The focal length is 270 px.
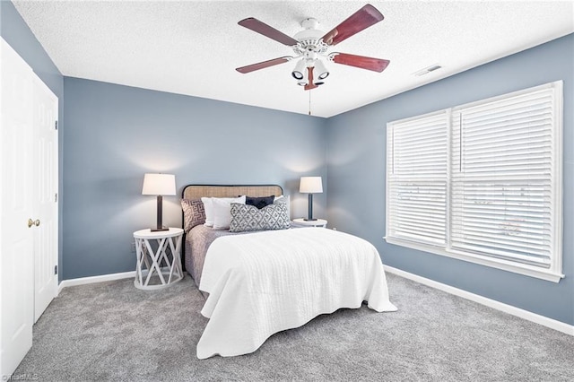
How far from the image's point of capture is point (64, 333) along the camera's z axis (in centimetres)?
226

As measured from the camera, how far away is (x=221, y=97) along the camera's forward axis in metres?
4.14

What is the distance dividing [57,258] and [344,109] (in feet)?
14.8

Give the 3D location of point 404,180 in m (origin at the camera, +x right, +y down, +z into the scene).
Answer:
(1.65, -0.15, 3.86)

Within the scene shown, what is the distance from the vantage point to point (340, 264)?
2.52 metres

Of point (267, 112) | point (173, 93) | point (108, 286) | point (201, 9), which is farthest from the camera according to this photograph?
point (267, 112)

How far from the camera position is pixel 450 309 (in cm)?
276

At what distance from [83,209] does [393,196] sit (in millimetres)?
4168

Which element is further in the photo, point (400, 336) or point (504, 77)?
point (504, 77)

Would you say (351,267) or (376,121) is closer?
(351,267)

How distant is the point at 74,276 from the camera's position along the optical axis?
3406mm

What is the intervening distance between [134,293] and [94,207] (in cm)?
126

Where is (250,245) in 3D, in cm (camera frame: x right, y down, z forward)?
(-33, 49, 247)

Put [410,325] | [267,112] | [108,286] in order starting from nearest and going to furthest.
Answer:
[410,325] < [108,286] < [267,112]

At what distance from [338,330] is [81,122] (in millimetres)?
3794

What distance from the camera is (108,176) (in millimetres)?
3574

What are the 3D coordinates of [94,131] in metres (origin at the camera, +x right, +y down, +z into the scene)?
(-2.45, -0.76, 3.49)

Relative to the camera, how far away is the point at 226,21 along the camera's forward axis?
2195 millimetres

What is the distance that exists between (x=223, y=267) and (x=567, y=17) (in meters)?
3.33

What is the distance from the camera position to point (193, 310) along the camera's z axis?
107 inches

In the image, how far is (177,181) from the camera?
398cm

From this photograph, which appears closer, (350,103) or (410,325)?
(410,325)

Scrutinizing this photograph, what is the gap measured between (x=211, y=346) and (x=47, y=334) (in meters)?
1.43
